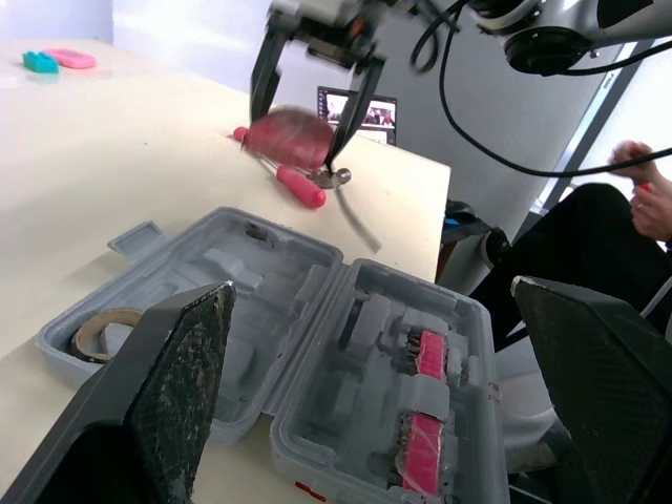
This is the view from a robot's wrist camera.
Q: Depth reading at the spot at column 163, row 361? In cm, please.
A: 6.3 cm
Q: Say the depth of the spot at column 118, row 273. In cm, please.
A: 28.2 cm
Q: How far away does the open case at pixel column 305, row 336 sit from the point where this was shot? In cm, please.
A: 26.1 cm
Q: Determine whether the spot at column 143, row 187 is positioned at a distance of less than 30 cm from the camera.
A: no
